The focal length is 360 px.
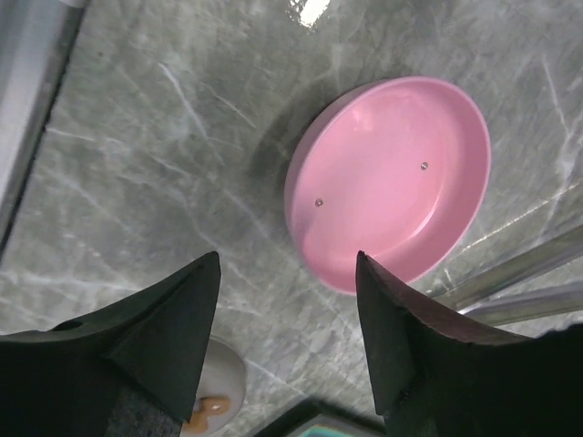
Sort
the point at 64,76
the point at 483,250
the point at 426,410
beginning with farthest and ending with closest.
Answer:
the point at 483,250
the point at 64,76
the point at 426,410

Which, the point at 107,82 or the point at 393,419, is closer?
the point at 393,419

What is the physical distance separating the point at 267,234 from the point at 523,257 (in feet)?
0.626

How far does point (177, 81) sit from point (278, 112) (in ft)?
0.154

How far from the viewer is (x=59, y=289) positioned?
0.666ft

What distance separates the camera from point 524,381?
0.041 meters

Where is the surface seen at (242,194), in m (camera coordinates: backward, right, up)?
(-0.192, -0.030, 0.012)

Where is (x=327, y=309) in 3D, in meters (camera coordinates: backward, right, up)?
(-0.257, 0.021, -0.067)

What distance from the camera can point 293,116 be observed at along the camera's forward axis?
0.572 ft

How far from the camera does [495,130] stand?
20.1 centimetres

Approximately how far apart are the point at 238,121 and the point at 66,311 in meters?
0.156

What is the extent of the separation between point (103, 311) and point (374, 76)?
150mm

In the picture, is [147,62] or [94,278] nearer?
[147,62]

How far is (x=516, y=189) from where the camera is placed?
229 mm

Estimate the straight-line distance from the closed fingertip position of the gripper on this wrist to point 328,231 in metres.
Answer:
0.049

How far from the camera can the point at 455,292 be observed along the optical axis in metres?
0.273

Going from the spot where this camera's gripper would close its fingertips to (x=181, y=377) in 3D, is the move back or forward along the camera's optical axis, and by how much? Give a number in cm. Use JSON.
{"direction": "back", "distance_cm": 4.7}

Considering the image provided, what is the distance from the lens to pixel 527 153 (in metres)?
0.214

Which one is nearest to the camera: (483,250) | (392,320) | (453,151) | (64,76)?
(392,320)

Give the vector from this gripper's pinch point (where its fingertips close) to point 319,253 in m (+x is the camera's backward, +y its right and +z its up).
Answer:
(-0.039, 0.016, -0.001)

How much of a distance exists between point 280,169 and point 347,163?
1.39 inches

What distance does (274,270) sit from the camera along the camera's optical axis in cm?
22.7

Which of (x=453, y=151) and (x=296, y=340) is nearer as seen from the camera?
(x=453, y=151)

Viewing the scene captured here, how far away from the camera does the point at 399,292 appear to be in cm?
9.9

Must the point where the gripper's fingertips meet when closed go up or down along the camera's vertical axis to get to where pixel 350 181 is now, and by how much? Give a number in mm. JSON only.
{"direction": "up", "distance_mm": 37}

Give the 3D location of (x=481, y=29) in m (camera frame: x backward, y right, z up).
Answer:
(-0.168, 0.087, 0.089)
